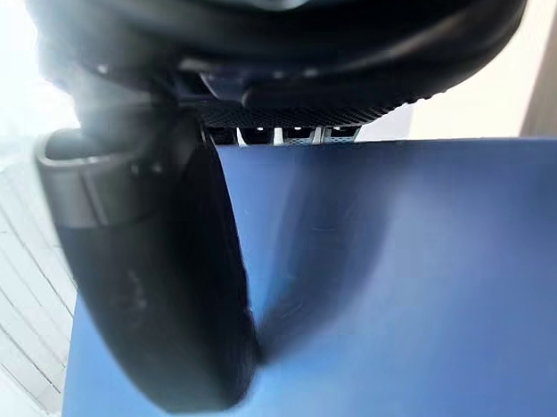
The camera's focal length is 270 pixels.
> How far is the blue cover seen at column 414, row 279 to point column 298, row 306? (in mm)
36mm
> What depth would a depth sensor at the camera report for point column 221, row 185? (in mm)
64mm
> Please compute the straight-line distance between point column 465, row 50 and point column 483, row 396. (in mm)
96mm
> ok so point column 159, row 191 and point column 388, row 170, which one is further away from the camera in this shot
Point column 388, row 170
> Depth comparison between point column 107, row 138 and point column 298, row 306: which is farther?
Point column 298, row 306
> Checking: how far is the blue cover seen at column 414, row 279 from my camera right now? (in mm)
79mm
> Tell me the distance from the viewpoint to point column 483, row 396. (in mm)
78mm
